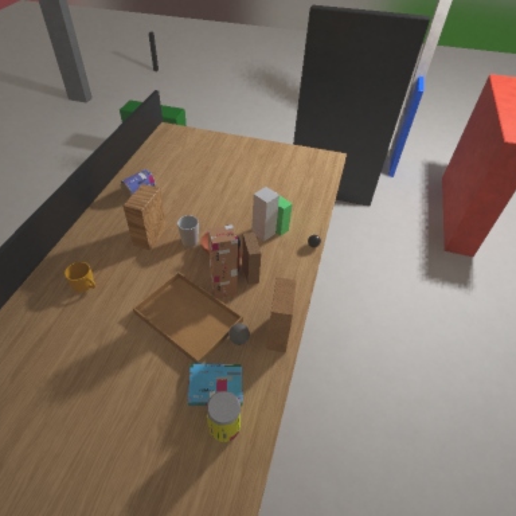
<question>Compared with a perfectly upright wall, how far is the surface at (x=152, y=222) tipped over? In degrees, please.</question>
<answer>0 deg</answer>
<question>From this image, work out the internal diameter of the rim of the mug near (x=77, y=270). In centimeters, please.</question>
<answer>6.7 centimetres</answer>
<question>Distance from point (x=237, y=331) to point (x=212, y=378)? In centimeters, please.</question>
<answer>13.4 centimetres</answer>
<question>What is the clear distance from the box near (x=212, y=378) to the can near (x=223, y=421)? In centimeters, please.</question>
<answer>1.1 centimetres</answer>
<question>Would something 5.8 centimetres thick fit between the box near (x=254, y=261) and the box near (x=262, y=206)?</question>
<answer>Yes</answer>
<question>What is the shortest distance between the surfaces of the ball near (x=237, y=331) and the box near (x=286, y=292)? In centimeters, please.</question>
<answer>4.8 centimetres</answer>
